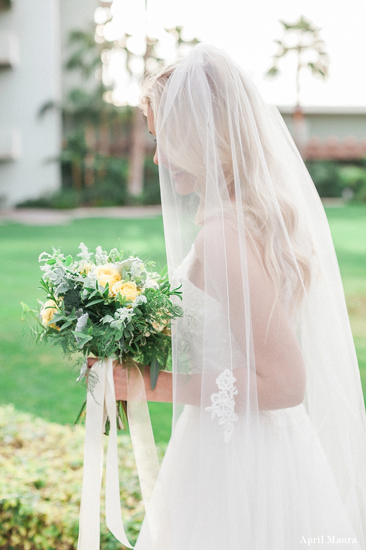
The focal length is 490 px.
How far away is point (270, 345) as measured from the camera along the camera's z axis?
1.55 meters

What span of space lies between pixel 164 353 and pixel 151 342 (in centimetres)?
7

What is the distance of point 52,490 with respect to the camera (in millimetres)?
2613

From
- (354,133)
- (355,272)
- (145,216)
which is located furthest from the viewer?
(354,133)

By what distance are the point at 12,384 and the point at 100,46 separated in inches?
806

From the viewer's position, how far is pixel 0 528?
7.73 feet

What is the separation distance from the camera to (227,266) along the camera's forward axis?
155 centimetres

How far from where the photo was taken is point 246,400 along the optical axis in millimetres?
1586

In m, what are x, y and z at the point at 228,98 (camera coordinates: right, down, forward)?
(0.15, -0.58, 1.60)

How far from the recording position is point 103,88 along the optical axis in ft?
72.1

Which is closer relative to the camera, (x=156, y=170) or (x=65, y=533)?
(x=65, y=533)

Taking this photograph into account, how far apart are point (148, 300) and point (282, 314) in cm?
46

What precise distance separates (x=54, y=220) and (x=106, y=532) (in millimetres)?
15975

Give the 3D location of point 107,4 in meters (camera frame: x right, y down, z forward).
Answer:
(-3.68, -13.16, 23.84)

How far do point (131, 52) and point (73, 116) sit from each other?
3937 millimetres

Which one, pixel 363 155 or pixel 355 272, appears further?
pixel 363 155

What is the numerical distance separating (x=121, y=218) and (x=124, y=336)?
54.0 feet

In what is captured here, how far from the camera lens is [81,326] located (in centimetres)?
166

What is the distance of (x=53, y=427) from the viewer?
138 inches

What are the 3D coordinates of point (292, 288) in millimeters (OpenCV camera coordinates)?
(381, 48, 1694)

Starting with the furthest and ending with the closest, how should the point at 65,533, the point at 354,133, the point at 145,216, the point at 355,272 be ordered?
the point at 354,133, the point at 145,216, the point at 355,272, the point at 65,533

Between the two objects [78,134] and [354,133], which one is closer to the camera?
[78,134]

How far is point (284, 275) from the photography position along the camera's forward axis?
1.65m
